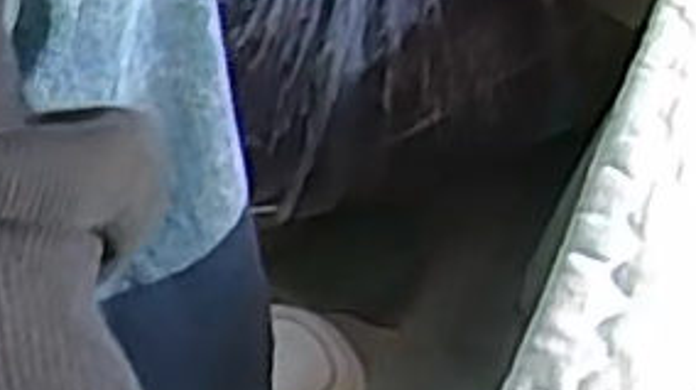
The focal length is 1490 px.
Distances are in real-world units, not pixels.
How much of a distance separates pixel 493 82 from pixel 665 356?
0.327m

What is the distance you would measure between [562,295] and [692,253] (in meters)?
0.033

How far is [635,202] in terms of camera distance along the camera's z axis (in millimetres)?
378

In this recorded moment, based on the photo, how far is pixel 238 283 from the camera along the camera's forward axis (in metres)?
0.485

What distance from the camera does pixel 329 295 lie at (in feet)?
2.500

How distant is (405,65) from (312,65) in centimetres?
4.7

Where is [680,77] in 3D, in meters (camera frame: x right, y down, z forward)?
(0.085, -0.030, 0.399)

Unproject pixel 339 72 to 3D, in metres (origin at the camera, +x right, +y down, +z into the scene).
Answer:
(-0.004, -0.052, 0.639)

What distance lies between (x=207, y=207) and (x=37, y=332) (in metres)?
0.252

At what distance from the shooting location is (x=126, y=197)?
0.675ft

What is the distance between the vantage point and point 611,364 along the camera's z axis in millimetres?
356

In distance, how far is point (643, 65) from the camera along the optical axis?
0.402 metres

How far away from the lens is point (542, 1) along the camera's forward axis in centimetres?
66.0

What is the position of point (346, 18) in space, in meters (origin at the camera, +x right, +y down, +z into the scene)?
(-0.001, -0.073, 0.631)

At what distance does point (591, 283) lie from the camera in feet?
1.215

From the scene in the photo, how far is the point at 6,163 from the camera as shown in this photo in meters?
0.190

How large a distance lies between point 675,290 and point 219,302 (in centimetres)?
16.8
